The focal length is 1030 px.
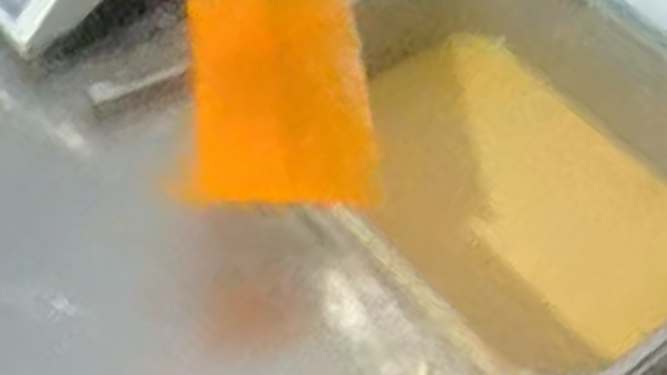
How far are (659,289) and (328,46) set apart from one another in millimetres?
273

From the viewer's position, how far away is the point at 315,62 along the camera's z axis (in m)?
0.641

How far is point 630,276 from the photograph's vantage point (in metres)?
0.708

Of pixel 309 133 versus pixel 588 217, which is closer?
pixel 309 133

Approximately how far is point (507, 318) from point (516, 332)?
12mm

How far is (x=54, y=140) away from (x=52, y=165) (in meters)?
0.020

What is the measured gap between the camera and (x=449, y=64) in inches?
30.62

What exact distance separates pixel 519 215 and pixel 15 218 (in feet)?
1.227

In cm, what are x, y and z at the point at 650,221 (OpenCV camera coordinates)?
(21.2, 2.3, 70.5)

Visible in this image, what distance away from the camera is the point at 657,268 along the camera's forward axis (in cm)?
70.0

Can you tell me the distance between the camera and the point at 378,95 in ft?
2.637

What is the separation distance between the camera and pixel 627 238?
0.710 meters

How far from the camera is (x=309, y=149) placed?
25.76 inches

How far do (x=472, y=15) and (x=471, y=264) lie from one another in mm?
189

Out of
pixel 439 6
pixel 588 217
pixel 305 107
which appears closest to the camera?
pixel 305 107

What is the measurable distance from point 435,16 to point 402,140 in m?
0.100

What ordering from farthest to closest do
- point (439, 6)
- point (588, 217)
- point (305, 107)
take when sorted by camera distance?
point (439, 6)
point (588, 217)
point (305, 107)

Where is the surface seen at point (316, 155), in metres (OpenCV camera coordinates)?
(-0.011, -0.021, 0.656)

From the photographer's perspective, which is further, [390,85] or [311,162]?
[390,85]

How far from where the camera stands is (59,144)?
0.761 meters

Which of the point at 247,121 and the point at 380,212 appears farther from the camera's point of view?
the point at 380,212

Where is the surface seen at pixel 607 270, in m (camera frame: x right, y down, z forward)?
(0.186, 0.057, 0.714)

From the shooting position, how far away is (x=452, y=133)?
76.3 cm
